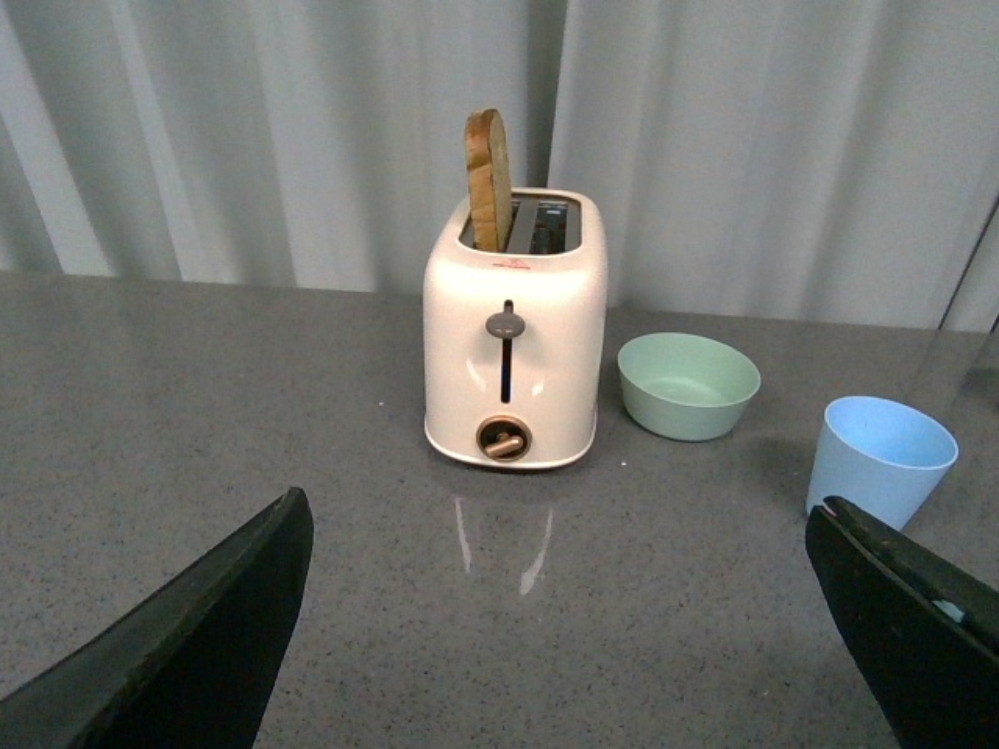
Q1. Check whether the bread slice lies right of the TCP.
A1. no

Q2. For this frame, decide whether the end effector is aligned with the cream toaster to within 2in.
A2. no

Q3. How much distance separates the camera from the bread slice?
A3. around 16.6in

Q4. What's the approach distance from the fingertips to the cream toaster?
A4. around 10.8in

